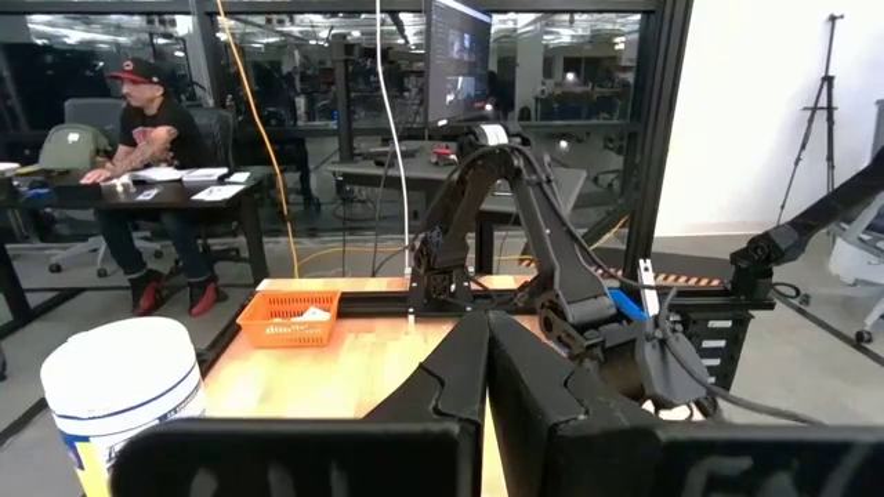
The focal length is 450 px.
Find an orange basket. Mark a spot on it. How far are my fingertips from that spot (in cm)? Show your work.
Where the fingertips would meet: pixel (487, 331), depth ≈ 11.0 cm
Orange basket: pixel (271, 330), depth ≈ 73.3 cm
Ahead = object depth - fingertip depth = 73.3 - 11.0 = 62.3 cm
Right of the fingertips ≈ -29.7 cm
Down from the fingertips ≈ 10.8 cm
Distance = sqrt(ahead^2 + right^2 + down^2) = sqrt(62.3^2 + (-29.7)^2 + 10.8^2) = 69.9 cm
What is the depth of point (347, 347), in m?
0.739
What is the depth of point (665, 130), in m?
0.702
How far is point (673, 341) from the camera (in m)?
0.385
